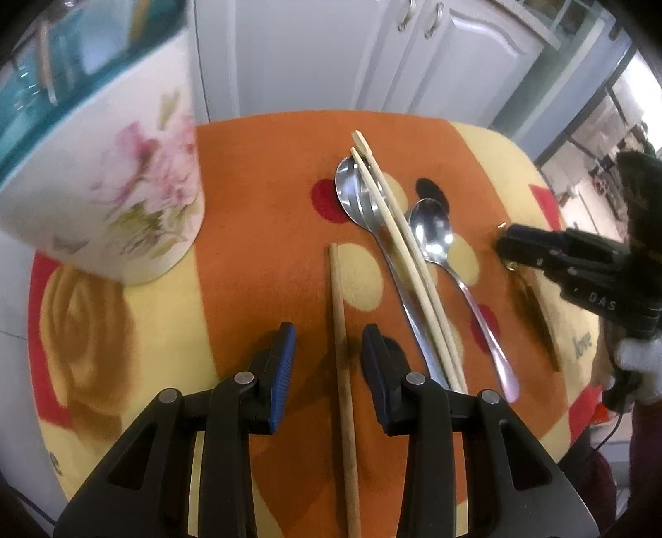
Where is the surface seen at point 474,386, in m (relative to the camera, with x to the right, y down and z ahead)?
(0.093, 0.073, 0.131)

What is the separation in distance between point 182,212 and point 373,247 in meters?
0.109

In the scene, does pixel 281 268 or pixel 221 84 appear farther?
pixel 221 84

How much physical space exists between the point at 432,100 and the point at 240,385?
0.774 metres

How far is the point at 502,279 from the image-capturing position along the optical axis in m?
0.164

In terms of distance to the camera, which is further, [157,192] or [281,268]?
[281,268]

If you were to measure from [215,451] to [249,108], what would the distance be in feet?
2.059

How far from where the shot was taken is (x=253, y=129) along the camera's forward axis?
0.574 ft

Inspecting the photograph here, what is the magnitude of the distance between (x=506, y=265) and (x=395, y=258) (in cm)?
10.5

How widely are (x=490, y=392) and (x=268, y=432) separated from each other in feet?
0.245

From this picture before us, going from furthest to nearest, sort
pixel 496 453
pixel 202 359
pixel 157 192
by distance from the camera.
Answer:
pixel 202 359, pixel 157 192, pixel 496 453

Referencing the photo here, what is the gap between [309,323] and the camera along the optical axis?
5.16 inches

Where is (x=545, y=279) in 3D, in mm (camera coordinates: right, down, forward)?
(203, 7, 175)

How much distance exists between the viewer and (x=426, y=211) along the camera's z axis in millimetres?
150

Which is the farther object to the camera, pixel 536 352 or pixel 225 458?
pixel 536 352

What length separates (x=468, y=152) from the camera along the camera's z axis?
8.41 inches

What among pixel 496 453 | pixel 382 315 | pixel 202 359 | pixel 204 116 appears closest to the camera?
pixel 496 453

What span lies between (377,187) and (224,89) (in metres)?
0.499

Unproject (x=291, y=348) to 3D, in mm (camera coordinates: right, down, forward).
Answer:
(-16, 33, 107)

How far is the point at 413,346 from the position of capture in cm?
13.5

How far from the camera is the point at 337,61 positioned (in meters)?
0.411

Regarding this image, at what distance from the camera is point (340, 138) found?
18.4 centimetres

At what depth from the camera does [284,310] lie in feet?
0.432
